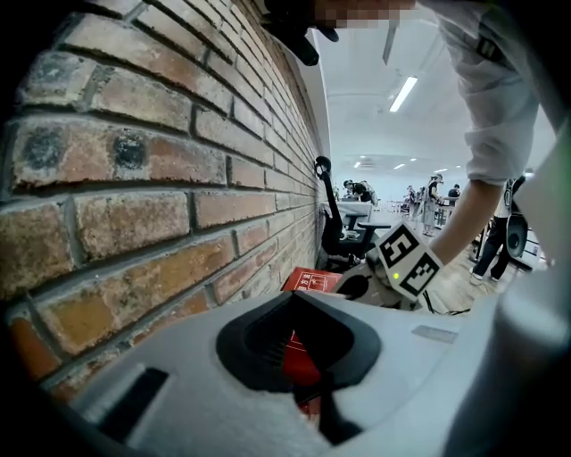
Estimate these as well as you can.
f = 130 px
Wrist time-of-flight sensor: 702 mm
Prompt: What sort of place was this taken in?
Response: A large, bright indoor room with people in the background

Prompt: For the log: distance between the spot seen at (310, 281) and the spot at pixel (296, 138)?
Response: My estimate is 61.1 centimeters.

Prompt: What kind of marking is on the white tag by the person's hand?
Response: Black and white square fiducial-style markers

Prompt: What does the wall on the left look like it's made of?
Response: It looks like it's made of bricks with mortar between them.

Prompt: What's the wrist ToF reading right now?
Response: The wrist ToF sensor reads 702 mm.

